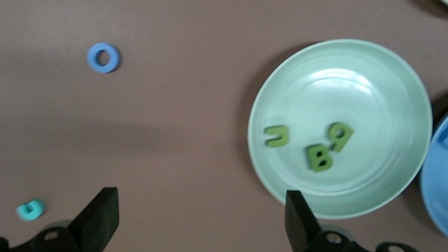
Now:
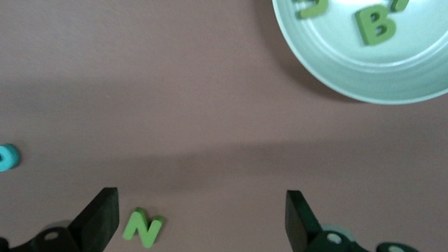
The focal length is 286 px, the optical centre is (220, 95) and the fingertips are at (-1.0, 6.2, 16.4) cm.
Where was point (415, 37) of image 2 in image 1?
[346, 171]
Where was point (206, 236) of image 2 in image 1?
out of view
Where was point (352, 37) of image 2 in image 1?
[301, 163]
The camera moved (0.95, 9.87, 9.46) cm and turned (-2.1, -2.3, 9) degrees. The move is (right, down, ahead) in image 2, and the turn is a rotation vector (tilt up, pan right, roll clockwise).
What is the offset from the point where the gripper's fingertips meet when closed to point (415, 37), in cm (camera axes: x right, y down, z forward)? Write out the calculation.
In image 1: (346, 171)
Lens distortion: small
Without the rotation = (346, 171) rotated by (2.1, 2.3, -9) degrees = (369, 140)
Disparity in y = 140 − 37 = 103 px
Pixels from centre = 140 − 95 = 45 px
Depth = (focal length × move down − pixels from centre × move ahead) / disparity = (286 × 9.87 − 45 × 9.46) / 103 = (2822.82 − 425.7) / 103 = 2397.12 / 103 = 23.3 cm
Right of the camera ≈ 16.1 cm
Down from the camera ≈ -4.8 cm
Offset = (right, down, depth) − fingertips = (16.1, -4.8, 23.3) − (-1.0, 6.2, 16.4) = (17.1, -11.0, 6.9) cm
Would closing now pinch that exact spot? no
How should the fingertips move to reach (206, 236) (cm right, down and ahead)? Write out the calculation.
In image 1: out of view, so can't triangulate
Estimated depth ≈ 27.4 cm
Right of the camera = (x − centre x) × depth / focal length = (206 − 220) × 27.4 / 286 = -1.3 cm
Down from the camera = (y − centre y) × depth / focal length = (236 − 95) × 27.4 / 286 = 13.5 cm
Offset = (right, down, depth) − fingertips = (-1.3, 13.5, 27.4) − (-1.0, 6.2, 16.4) = (-0.3, 7.3, 11.0) cm
Would closing now pinch that exact spot? no
